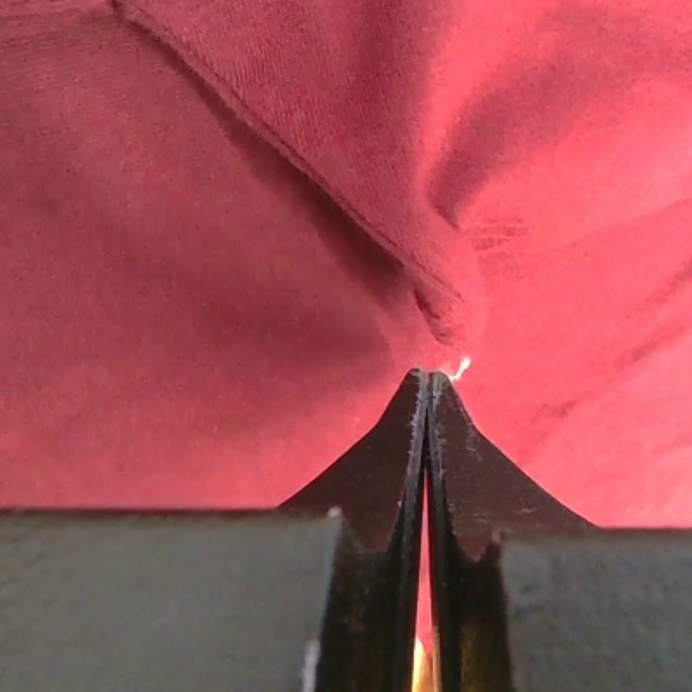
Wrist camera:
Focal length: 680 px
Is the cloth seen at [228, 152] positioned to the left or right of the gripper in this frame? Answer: Left
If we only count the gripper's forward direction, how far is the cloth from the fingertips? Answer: About 1.5 cm
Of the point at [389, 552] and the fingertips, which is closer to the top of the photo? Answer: The fingertips
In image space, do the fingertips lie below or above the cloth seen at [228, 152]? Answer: Below
